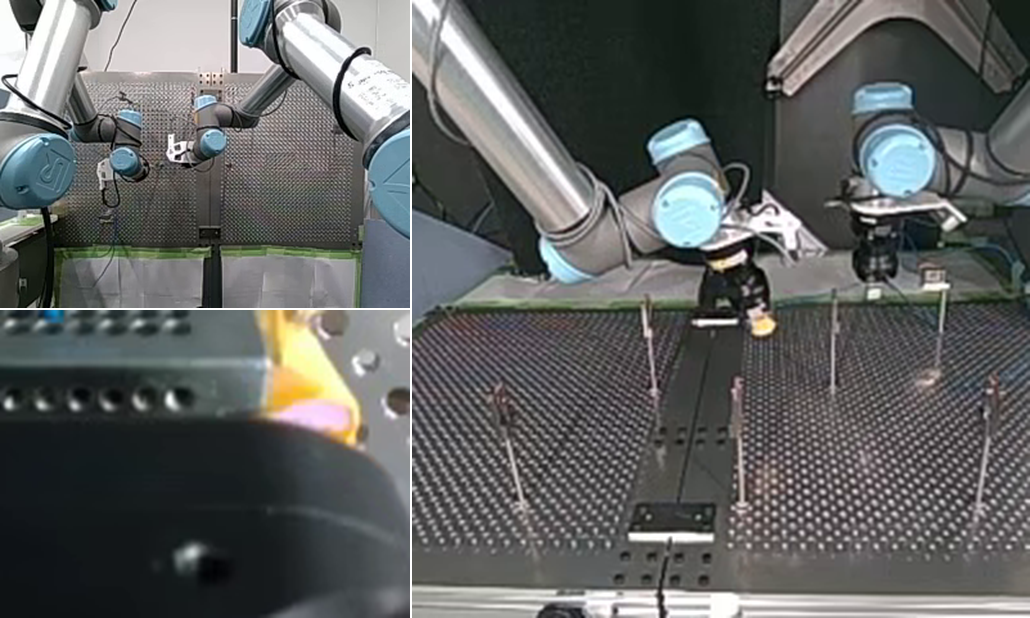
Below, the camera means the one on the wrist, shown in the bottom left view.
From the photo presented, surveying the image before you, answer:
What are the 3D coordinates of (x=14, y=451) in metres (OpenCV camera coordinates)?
(-0.016, -0.001, 0.080)

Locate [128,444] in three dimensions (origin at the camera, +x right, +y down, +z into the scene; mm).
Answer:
(-6, -2, 82)

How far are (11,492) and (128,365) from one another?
0.106 feet

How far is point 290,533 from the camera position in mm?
75

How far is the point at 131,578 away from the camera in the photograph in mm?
69

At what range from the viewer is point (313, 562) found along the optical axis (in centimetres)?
7.2

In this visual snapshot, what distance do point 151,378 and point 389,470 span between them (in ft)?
0.602

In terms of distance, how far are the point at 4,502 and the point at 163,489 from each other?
0.042 feet

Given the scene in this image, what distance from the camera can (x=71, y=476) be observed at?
78mm

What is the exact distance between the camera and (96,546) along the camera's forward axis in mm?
71

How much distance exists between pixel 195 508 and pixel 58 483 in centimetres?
1.1

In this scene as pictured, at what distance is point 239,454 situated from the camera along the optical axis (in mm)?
82

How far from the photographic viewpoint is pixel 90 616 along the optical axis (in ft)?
0.215

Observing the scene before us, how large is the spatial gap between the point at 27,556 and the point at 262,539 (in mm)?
18

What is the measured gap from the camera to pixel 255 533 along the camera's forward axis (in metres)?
0.074

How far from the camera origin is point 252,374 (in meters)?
0.106

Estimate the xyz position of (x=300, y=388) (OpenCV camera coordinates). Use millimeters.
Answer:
(11, -9, 112)
